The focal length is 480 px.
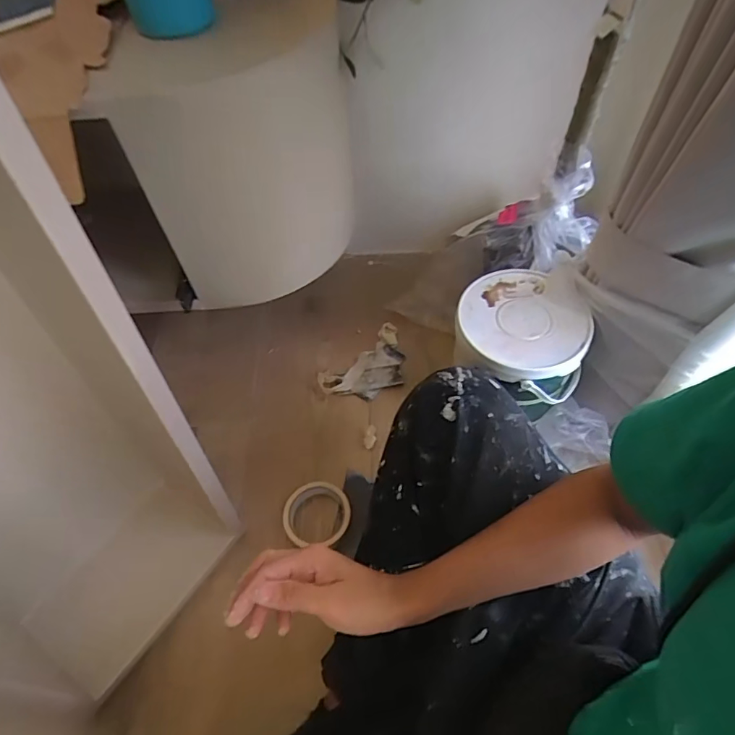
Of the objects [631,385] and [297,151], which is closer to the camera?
[631,385]

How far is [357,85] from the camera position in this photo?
67.2 centimetres

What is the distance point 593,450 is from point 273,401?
20.61 inches

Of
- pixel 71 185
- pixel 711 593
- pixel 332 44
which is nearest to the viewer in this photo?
pixel 711 593

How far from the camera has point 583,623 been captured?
1.509ft

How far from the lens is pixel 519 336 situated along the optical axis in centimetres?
63.0

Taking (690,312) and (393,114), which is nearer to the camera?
(690,312)

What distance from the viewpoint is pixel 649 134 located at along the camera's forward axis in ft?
1.410

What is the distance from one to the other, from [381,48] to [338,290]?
0.445 metres

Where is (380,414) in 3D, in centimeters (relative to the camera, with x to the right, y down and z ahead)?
(2.3, 8.0, 81.9)

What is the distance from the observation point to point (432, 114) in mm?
904

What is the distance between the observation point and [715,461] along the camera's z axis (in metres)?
0.282

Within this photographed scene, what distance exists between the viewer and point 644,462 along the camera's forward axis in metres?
0.373

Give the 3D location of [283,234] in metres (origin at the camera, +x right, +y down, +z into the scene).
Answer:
(-0.163, -0.259, 0.937)

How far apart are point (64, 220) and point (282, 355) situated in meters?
0.601

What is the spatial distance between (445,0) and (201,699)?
0.979m

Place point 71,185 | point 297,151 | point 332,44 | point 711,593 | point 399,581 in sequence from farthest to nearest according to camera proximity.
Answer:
point 297,151
point 332,44
point 71,185
point 399,581
point 711,593

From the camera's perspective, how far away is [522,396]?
2.160ft

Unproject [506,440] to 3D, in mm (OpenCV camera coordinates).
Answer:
(153, 80, 532)

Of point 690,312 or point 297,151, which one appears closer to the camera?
point 690,312

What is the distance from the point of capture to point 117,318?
360 mm

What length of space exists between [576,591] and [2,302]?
2.017ft

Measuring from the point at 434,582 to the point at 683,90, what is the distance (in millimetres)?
450
